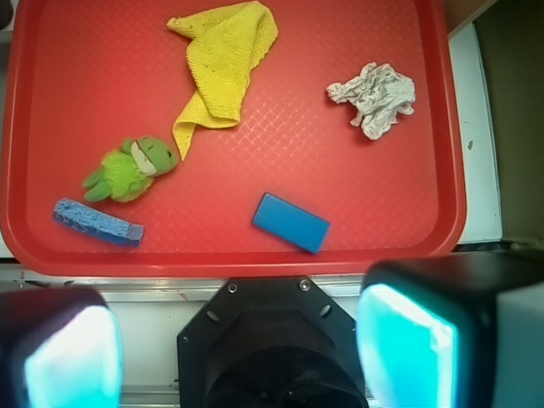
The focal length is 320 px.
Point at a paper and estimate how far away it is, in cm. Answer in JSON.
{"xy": [373, 98], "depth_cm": 27.0}
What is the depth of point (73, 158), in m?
0.286
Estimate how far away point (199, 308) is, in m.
0.280
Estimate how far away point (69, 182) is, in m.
0.284
